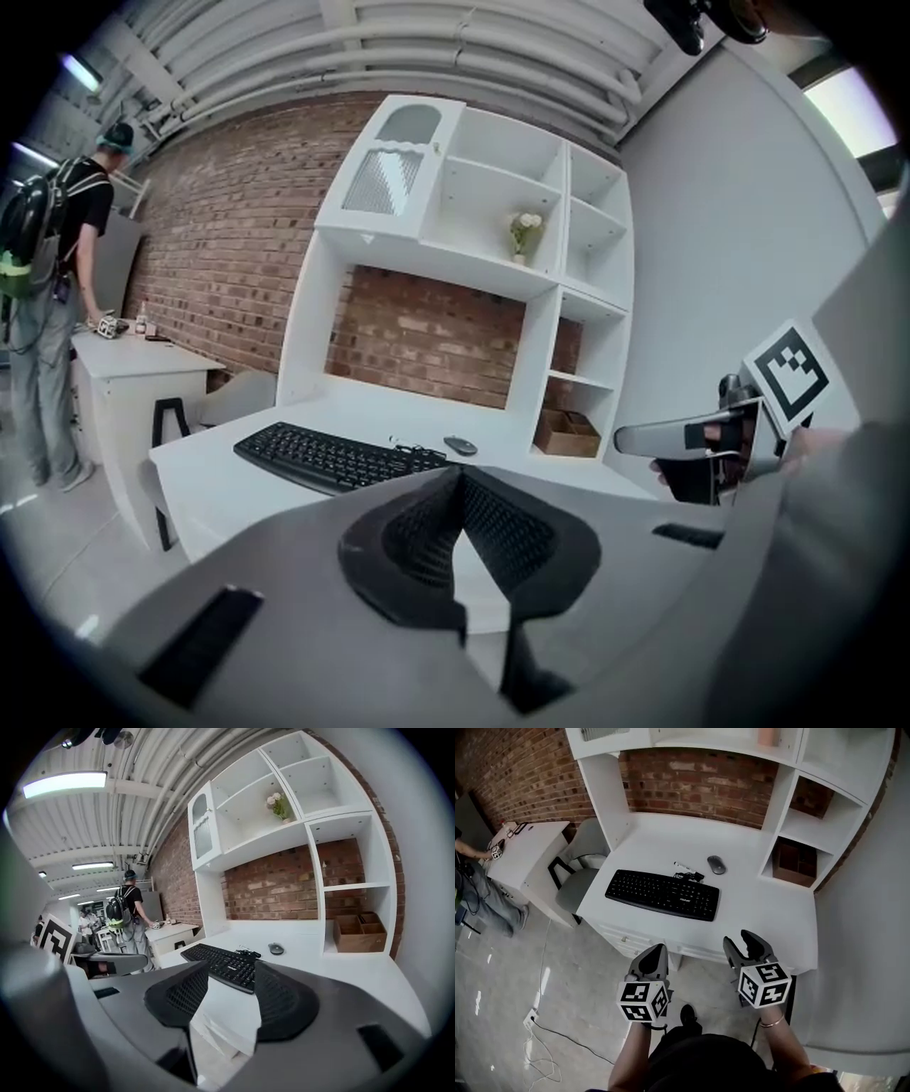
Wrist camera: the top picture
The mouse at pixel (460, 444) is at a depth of 53.2 cm.
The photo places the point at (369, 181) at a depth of 48.6 cm.
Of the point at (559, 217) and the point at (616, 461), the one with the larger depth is the point at (616, 461).
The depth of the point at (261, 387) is 67.4 cm.
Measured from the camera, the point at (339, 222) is 47.5 cm away.
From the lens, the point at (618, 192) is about 62.3 cm away.
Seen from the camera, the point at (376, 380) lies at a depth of 81.9 cm.
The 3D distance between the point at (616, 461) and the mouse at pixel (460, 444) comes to 83.5 cm.
